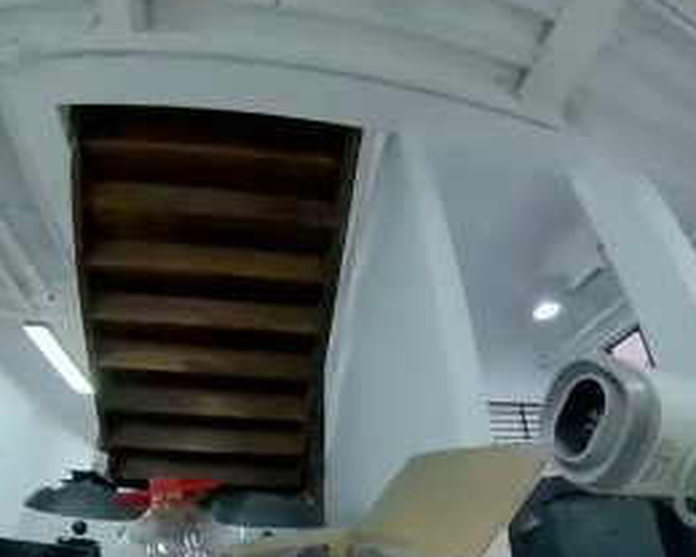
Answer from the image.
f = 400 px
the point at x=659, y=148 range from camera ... 1.93 m
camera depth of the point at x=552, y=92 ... 1.58 m
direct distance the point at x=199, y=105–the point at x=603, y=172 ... 1.66 m
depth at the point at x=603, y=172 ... 1.59 m
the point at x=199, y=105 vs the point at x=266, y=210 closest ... the point at x=199, y=105
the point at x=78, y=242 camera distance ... 1.67 m
